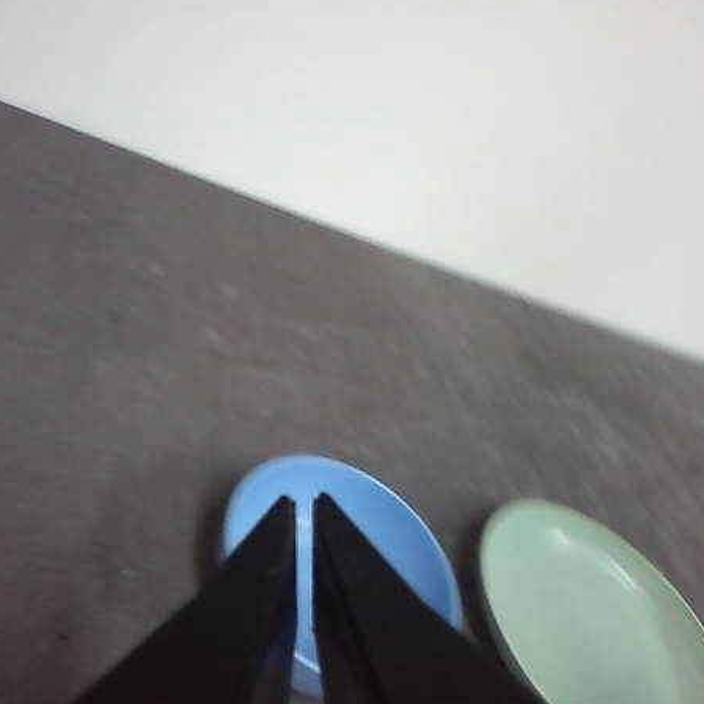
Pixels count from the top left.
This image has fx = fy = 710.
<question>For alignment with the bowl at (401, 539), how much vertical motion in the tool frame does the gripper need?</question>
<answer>Down by 7.2 inches.</answer>
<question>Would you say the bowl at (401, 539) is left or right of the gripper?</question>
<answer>Right.</answer>
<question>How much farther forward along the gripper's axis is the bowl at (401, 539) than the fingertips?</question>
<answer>9.8 inches.</answer>
